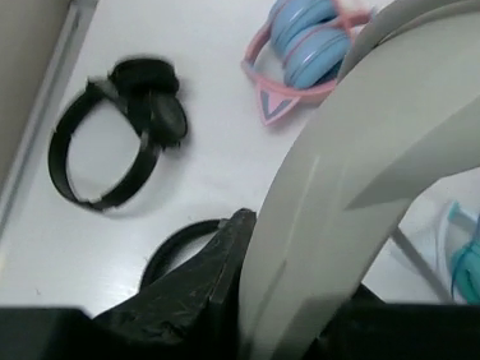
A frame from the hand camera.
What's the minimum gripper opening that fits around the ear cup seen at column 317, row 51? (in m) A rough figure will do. 0.05m
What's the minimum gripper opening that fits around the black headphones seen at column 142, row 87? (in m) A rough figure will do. 0.18m
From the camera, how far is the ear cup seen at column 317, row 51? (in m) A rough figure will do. 0.53m
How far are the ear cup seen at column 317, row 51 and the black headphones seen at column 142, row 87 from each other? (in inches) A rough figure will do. 8in
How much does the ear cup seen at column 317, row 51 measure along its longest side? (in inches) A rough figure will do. 3in
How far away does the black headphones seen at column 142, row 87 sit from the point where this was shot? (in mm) 537mm
